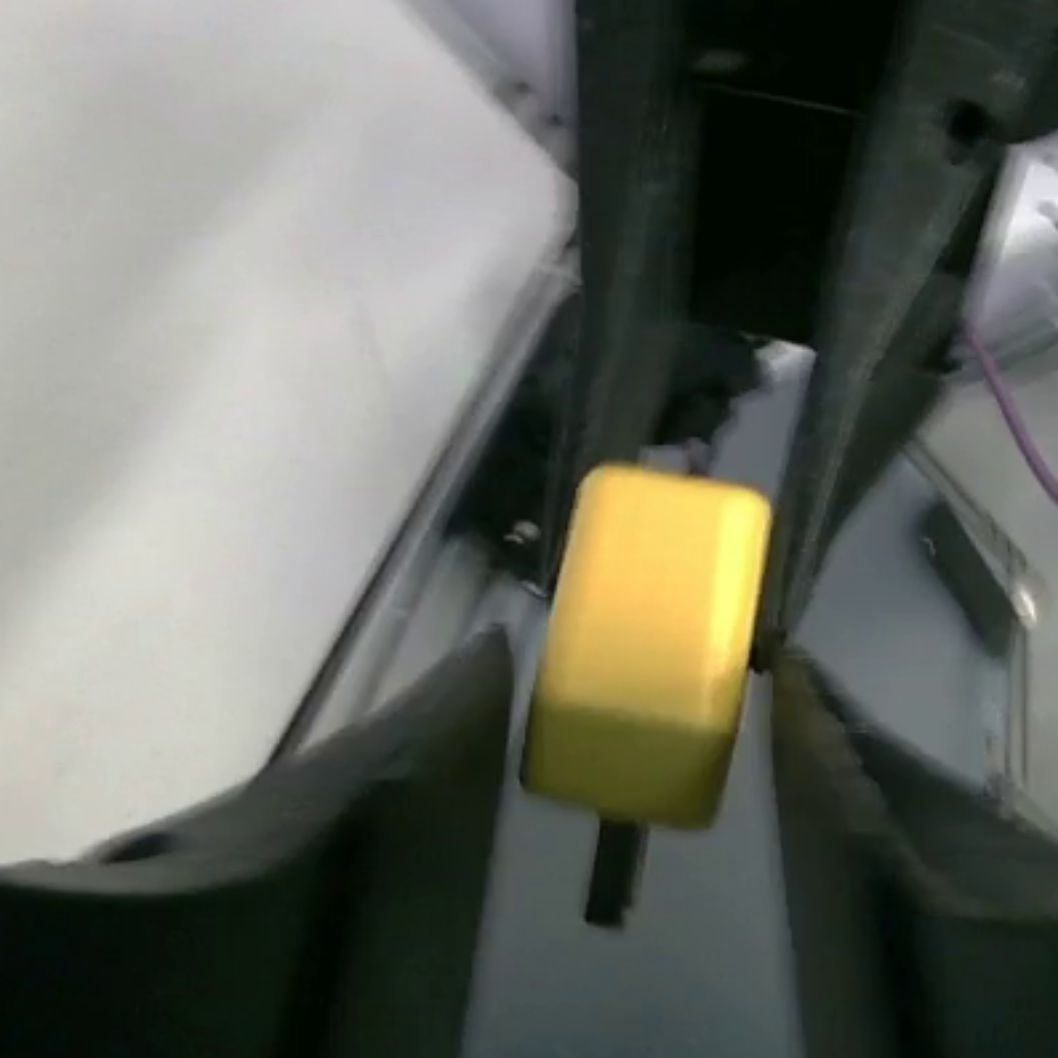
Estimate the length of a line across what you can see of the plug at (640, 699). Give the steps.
Actual size ≈ 2.7 cm
Opposite edges: (537, 678), (738, 719)
Apparent size = √((738 − 537)² + (719 − 678)²) = 205 px
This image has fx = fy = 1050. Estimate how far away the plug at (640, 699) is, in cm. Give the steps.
Distance = focal length × actual size / apparent size = 1050 × 2.7 / 205 = 13.8 cm
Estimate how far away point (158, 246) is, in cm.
45.1
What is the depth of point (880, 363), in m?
0.149
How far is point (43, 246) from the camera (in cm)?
41.3
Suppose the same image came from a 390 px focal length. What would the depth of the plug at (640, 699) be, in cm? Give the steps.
Distance = focal length × actual size / apparent size = 390 × 2.7 / 205 = 5.1 cm
